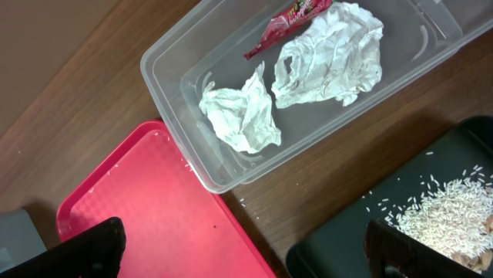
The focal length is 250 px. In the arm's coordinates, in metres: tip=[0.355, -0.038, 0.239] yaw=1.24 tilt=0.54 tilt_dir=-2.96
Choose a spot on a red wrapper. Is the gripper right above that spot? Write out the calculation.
Red wrapper: pixel (288, 20)
Spot straight below the gripper: (297, 172)
Gap right in the picture ≈ -0.008 m
Gap up in the picture ≈ 0.193 m
Picture right, in the arm's axes = (cos(yaw), sin(yaw)) = (cos(1.24), sin(1.24)) = (0.325, 0.946)
Picture up, in the arm's axes = (-sin(yaw), cos(yaw)) = (-0.946, 0.325)
Move = gap right × picture right + gap up × picture up = -0.008 × (0.325, 0.946) + 0.193 × (-0.946, 0.325) = (-0.185, 0.055) m
Target = tip + move = (0.355, -0.038) + (-0.185, 0.055) = (0.170, 0.017) m
Length of the move = √((-0.185)² + 0.055²) = 0.193 m
Lined up (within 0.02 m)? 0.193 ≥ 0.02, so no
